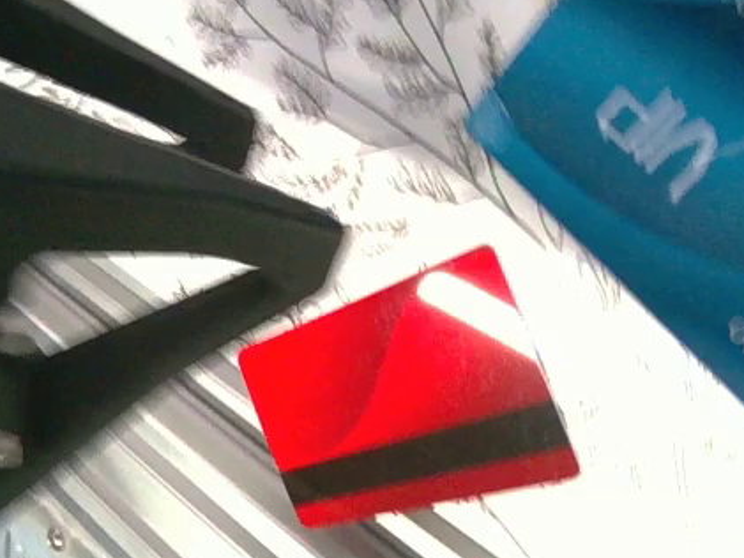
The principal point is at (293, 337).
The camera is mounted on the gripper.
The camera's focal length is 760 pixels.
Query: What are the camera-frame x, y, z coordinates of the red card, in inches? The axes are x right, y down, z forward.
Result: 1.0, 0.5, 7.2
